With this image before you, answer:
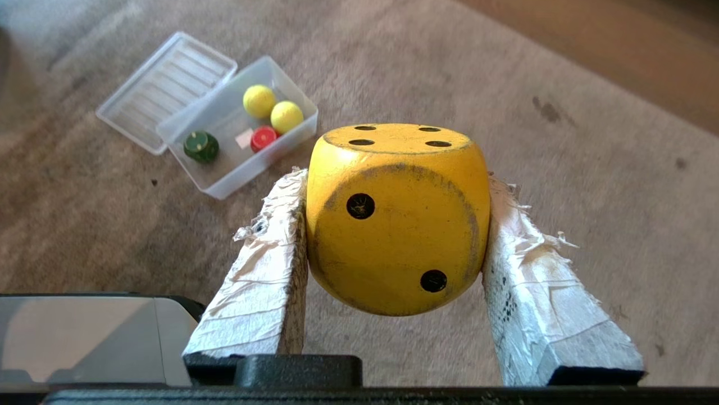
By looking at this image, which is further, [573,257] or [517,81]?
[517,81]

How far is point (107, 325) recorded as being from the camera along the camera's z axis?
0.399m

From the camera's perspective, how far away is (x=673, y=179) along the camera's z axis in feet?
2.426

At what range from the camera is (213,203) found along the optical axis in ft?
2.325

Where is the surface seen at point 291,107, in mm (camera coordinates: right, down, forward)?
(-135, -194, 707)

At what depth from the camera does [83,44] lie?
32.90 inches

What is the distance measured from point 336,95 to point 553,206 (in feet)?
1.648

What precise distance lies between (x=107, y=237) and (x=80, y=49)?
0.478 m

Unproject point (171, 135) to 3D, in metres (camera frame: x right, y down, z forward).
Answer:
(-0.387, -0.145, 0.733)

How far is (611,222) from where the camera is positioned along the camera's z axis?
2.307ft

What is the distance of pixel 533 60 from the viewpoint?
82.4cm

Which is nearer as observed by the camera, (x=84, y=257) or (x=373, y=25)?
(x=84, y=257)

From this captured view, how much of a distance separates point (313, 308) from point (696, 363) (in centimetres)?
68.3

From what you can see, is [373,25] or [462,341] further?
[373,25]

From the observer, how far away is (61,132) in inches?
29.92

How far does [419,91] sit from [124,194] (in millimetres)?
645

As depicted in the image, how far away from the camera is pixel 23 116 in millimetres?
774

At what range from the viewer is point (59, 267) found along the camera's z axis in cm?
67.1

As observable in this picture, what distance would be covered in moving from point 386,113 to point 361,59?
0.495 ft

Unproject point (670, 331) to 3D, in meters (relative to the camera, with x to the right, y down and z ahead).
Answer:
(0.559, 0.224, 0.646)

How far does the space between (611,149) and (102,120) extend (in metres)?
1.086
